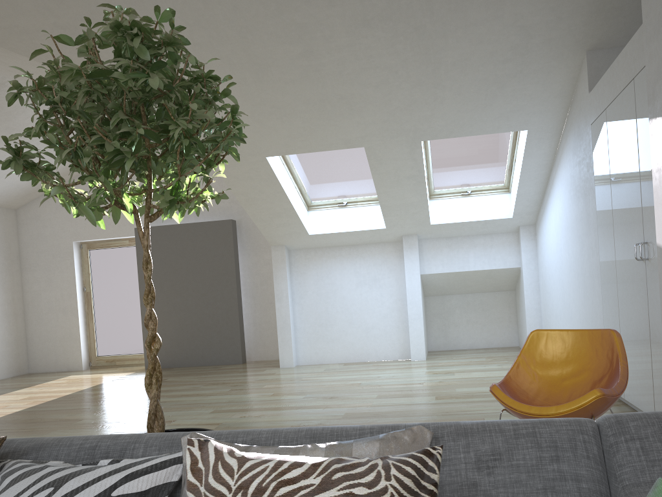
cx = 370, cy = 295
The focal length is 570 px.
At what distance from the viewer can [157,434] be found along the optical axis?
1564 millimetres

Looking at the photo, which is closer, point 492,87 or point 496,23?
point 496,23

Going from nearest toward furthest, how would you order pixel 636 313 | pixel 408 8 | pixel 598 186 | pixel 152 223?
pixel 636 313
pixel 408 8
pixel 598 186
pixel 152 223

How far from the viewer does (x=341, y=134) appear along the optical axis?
5.70 meters

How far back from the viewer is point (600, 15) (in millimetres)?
4371

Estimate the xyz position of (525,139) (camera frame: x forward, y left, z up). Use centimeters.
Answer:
(584, -158, 159)

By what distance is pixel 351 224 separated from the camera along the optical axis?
25.2 feet

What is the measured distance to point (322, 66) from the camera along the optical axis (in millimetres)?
4821

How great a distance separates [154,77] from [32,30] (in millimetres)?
3684

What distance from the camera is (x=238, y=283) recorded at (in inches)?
353

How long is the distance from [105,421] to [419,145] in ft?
13.2

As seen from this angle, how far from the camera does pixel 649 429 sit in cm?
135

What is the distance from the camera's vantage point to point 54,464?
4.78 ft

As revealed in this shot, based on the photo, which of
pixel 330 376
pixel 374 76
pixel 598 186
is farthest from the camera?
pixel 330 376

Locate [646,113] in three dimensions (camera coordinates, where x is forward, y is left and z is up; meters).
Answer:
(3.47, -1.66, 1.10)

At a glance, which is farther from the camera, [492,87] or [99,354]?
[99,354]

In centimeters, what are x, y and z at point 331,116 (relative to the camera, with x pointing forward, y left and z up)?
(544, 37, 170)

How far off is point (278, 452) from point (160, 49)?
4.00 ft

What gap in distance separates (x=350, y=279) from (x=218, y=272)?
2.23m

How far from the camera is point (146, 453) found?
151 cm

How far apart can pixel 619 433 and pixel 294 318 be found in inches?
278

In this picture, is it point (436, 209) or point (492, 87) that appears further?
point (436, 209)

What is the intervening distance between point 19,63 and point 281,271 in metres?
3.89
